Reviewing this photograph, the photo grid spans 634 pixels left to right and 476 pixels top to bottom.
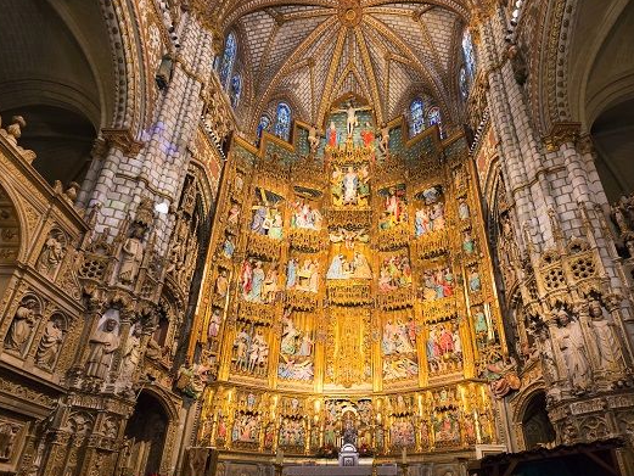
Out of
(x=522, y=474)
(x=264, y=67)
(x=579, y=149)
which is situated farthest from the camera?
(x=264, y=67)

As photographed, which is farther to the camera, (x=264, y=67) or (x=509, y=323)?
(x=264, y=67)

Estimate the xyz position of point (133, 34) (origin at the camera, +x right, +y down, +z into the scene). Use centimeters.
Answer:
(-591, -658, 1525)

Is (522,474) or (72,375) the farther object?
(72,375)

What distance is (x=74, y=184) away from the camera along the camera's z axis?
42.8 feet

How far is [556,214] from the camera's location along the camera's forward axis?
499 inches

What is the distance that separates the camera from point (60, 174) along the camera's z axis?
20.1m

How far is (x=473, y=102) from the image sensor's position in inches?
831

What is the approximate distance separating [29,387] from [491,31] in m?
19.8

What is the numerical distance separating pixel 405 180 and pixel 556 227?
11.9 m

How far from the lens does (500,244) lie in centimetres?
1775

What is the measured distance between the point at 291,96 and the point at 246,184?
9196mm

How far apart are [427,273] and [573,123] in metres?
9.21

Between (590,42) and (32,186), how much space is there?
1707cm

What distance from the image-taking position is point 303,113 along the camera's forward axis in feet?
97.0

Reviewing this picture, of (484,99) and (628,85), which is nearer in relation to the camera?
(628,85)

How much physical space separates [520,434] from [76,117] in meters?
20.4

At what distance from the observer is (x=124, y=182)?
14.3 m

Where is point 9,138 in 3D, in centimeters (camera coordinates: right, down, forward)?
(-654, -213, 1022)

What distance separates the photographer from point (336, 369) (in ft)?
64.1

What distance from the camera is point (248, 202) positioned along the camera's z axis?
22637mm

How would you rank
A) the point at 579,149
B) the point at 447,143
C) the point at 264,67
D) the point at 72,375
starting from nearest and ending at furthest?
the point at 72,375
the point at 579,149
the point at 447,143
the point at 264,67

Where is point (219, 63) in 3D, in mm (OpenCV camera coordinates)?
(-4897, -8857, 23607)
